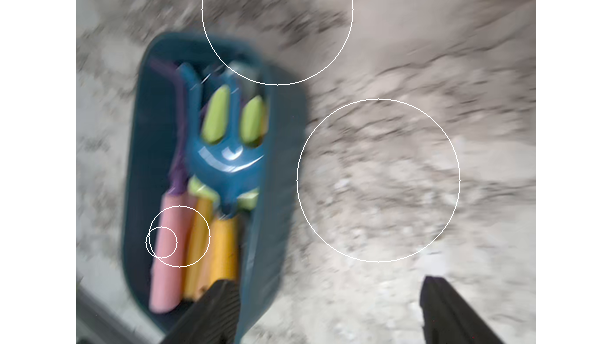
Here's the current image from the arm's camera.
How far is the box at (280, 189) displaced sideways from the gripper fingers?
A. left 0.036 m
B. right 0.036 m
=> A. left 0.036 m
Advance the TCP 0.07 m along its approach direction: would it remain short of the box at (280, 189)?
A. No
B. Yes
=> B. Yes
